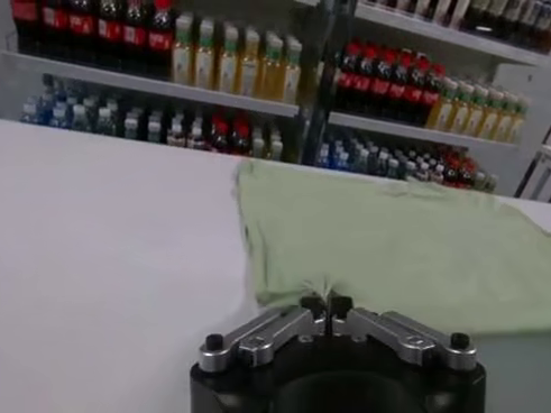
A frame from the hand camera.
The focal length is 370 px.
> Is it the spot at pixel (504, 163) or the spot at pixel (99, 17) that's farther from the camera?
the spot at pixel (504, 163)
> What depth would a depth sensor at the camera report for the spot at pixel (531, 153)? Answer in feet.
about 4.8 feet
> Along the viewing direction, how far away is the spot at pixel (203, 203)? Answer in feet.
about 1.6 feet
> What depth does the camera see the spot at pixel (507, 117) at? Answer in feet.
about 4.8 feet
